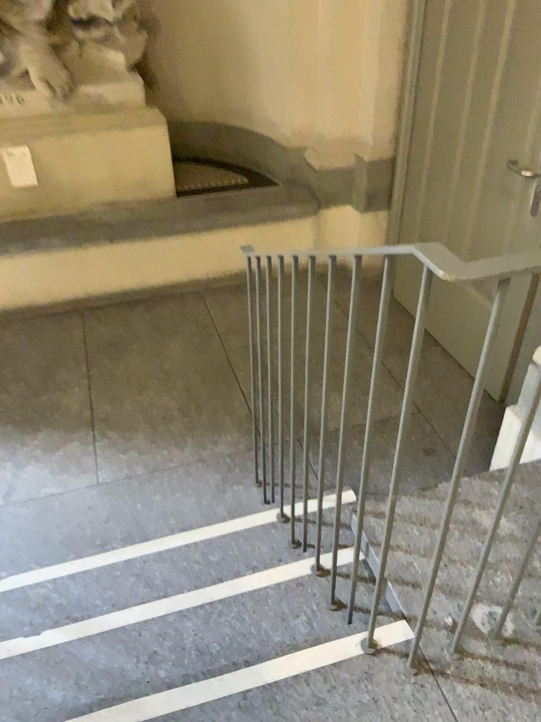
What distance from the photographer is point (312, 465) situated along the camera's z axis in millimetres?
2244

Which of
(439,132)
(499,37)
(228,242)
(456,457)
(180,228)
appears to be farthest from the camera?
(228,242)

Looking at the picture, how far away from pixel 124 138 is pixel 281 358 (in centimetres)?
217

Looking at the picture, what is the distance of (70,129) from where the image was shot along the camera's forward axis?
10.6ft

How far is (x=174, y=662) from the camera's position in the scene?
59.7 inches

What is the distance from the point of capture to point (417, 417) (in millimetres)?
2635

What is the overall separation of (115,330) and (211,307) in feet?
1.86

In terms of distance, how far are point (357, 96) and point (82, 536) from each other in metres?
2.62

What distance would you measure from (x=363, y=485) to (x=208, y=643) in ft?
2.01

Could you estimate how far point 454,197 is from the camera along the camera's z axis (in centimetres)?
280

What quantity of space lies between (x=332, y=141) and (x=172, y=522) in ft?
7.73

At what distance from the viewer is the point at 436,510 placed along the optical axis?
1.74 metres

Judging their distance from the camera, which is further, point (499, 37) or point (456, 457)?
point (499, 37)

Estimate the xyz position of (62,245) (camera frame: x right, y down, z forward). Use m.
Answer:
(-1.13, -0.61, 3.25)

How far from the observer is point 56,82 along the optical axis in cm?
317

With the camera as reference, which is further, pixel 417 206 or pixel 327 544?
pixel 417 206

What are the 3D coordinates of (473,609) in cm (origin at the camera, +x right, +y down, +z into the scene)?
(49, 60, 144)

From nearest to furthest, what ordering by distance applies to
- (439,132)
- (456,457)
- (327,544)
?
1. (456,457)
2. (327,544)
3. (439,132)

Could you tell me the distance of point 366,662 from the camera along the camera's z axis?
1.36 meters

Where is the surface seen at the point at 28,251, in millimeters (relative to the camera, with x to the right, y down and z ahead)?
(-1308, -580, 3227)

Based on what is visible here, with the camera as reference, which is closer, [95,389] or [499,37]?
[499,37]

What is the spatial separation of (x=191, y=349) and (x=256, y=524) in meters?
1.32

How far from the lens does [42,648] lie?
1.56 metres
